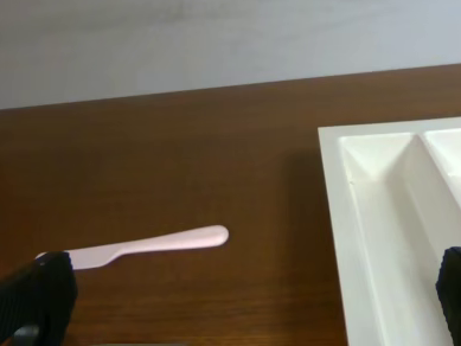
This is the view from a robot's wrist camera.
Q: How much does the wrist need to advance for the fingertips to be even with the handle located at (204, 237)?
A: Around 18.8 cm
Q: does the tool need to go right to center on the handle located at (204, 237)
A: No
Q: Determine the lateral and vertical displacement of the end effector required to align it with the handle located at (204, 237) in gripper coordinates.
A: Left by 4.8 cm, then down by 15.4 cm
